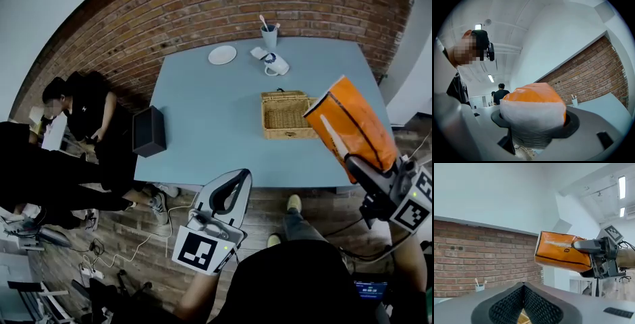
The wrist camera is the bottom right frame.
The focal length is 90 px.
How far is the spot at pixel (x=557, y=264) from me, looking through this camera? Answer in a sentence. That's 23.2 cm.
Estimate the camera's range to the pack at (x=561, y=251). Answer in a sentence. It's 22.7 cm away.
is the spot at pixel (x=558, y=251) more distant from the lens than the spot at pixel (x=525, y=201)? no
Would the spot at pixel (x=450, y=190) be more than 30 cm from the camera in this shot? yes
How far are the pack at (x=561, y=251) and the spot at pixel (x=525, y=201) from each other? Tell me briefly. Estimated: 104.4 cm.
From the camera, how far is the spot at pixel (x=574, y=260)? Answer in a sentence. I'd say 22.3 cm.
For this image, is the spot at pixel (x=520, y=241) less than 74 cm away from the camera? no
